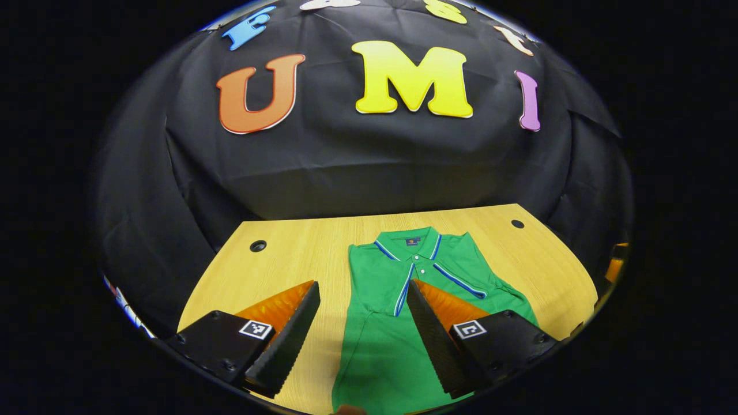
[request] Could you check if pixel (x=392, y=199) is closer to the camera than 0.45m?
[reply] No.
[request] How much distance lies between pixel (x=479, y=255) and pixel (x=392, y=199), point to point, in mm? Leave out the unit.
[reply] 324
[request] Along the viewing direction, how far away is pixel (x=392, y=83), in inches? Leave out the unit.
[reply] 15.4
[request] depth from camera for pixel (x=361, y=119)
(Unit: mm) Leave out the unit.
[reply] 443
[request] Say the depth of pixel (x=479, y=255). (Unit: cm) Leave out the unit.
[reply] 38.0
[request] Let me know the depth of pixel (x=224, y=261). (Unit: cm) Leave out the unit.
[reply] 38.1
